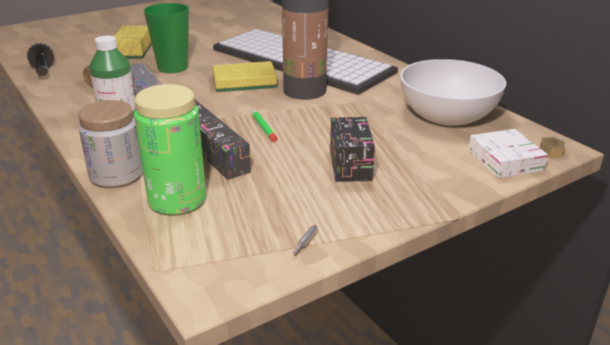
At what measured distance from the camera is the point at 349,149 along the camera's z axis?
814 mm

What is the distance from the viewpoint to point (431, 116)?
3.136 feet

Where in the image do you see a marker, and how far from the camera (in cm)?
(265, 126), 95.9 cm

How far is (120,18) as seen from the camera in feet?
4.795

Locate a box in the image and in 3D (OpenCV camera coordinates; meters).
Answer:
(507,153), at (0.277, -0.026, 0.856)

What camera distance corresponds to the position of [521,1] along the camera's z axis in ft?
3.537

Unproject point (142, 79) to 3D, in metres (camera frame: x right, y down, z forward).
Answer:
(-0.270, -0.154, 1.037)

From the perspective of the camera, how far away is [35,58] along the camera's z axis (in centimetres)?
115.9

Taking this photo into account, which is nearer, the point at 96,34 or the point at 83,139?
the point at 83,139

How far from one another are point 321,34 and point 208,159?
0.986ft

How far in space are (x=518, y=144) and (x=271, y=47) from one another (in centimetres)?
55.8

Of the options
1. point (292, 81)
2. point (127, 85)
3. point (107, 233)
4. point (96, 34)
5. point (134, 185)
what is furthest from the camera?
point (96, 34)

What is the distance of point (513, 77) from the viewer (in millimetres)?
1140

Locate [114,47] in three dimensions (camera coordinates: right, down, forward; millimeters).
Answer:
(-289, -189, 946)

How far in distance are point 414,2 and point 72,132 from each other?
736 mm

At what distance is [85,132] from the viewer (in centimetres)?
78.8

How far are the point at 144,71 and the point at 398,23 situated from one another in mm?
581

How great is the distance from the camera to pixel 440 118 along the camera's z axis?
951mm

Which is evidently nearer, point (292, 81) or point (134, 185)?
point (134, 185)
